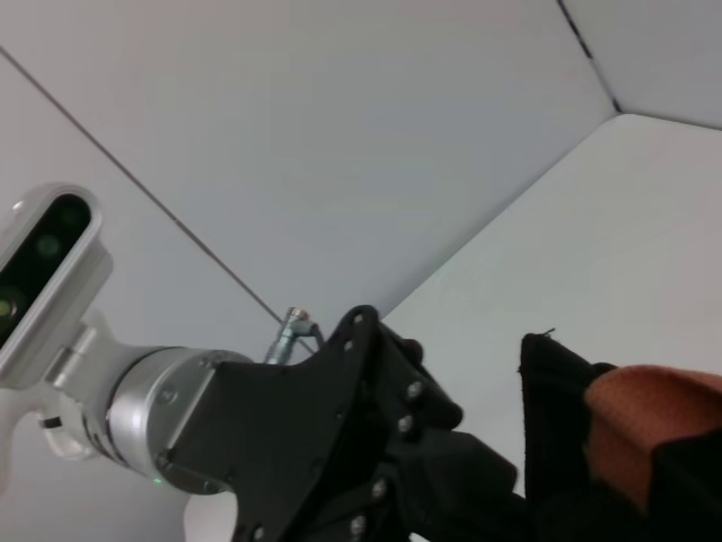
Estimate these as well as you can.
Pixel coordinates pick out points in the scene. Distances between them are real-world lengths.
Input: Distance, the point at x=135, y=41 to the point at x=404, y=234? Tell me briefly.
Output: They're about 12.4 inches apart.
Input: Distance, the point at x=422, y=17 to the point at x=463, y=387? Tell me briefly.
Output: They're about 13.9 inches apart.
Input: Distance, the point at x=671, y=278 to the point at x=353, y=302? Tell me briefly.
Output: They're about 13.1 inches apart.
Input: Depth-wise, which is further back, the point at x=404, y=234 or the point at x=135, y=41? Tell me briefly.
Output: The farther one is the point at x=404, y=234.
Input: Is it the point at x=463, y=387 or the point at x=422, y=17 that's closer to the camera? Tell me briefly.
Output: It's the point at x=463, y=387.
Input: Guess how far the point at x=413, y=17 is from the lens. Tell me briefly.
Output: 25.8 inches from the camera.
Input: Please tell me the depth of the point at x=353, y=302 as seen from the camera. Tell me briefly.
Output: Maybe 28.9 inches.
